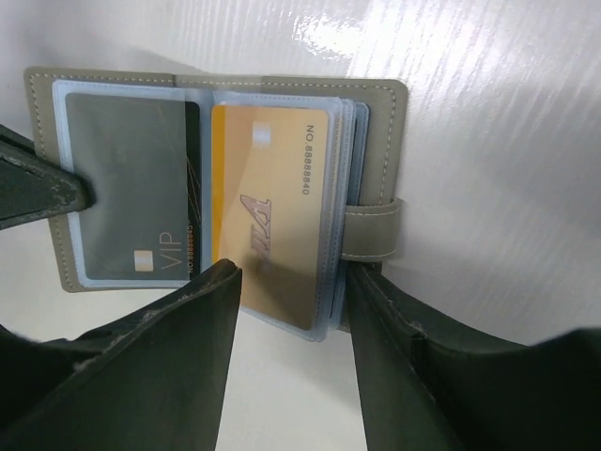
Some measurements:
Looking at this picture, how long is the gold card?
About 3.3 inches.
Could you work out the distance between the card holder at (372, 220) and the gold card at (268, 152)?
About 1.8 inches.
